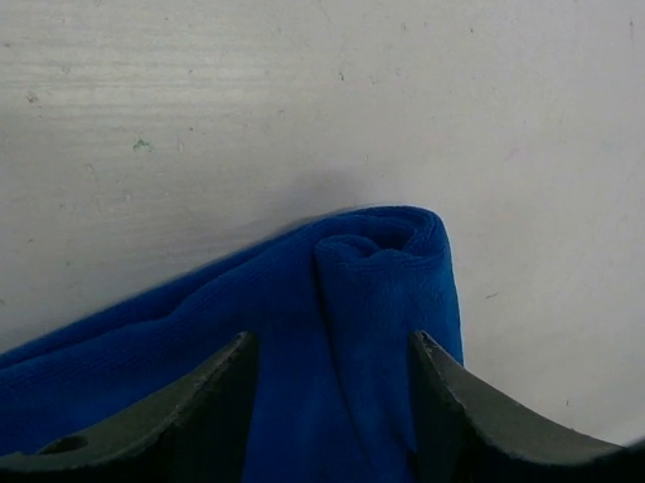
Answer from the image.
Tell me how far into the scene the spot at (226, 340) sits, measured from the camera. ~18.8 centimeters
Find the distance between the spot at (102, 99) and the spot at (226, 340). ~9.3 centimeters
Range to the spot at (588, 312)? ~34.8 centimeters
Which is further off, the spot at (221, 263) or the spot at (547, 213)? The spot at (547, 213)
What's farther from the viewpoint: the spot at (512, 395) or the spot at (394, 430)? The spot at (512, 395)
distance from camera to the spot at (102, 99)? ~16.5 centimeters
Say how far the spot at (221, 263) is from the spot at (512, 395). ~22.6 centimeters
